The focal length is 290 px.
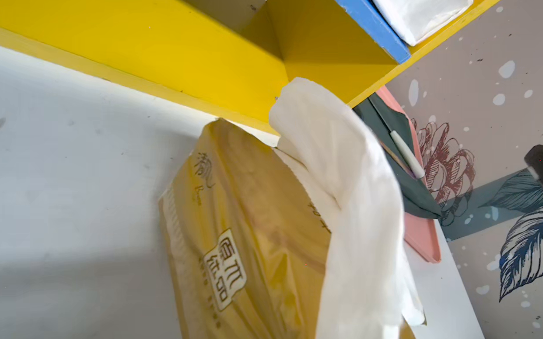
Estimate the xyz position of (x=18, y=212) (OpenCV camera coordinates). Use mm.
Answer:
(-117, 20, 152)

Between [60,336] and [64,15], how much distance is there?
0.17m

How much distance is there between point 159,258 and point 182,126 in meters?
0.10

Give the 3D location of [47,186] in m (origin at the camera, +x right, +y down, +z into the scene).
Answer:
(-0.113, 0.009, 0.165)

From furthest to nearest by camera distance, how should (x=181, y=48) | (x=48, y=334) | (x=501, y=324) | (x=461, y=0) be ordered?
(x=501, y=324), (x=181, y=48), (x=461, y=0), (x=48, y=334)

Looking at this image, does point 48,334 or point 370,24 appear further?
point 370,24

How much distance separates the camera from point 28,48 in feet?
0.61

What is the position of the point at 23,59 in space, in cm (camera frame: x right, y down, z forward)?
(-13.6, -5.6, 18.6)

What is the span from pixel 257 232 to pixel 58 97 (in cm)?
15.3

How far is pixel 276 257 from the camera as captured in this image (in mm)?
101

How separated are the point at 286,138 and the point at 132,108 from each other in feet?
0.45

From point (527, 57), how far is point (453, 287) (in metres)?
0.48

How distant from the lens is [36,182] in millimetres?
162

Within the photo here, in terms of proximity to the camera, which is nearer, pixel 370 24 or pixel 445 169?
pixel 370 24

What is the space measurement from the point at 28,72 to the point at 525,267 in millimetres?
774

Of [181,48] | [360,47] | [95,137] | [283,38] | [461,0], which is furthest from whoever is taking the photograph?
[283,38]

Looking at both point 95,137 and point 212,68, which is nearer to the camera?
point 95,137

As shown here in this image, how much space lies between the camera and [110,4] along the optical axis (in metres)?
0.23

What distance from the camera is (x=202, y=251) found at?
0.438 ft

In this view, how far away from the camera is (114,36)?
0.22 meters

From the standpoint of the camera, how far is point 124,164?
19.6cm

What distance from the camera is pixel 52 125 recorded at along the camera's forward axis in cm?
18.0

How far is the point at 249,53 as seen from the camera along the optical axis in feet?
1.08
